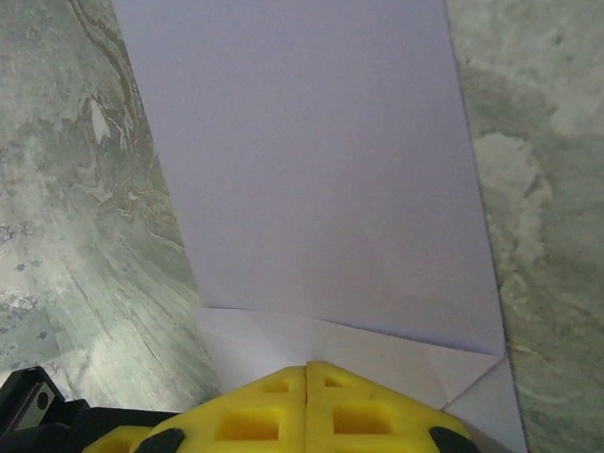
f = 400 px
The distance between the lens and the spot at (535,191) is 4.8 centimeters.
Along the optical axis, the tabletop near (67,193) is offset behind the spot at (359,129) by 18.9 centimeters.
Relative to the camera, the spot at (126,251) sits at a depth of 18.9 centimeters.
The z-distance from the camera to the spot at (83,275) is 29.1 centimeters.
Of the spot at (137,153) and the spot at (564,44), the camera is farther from the spot at (137,153).
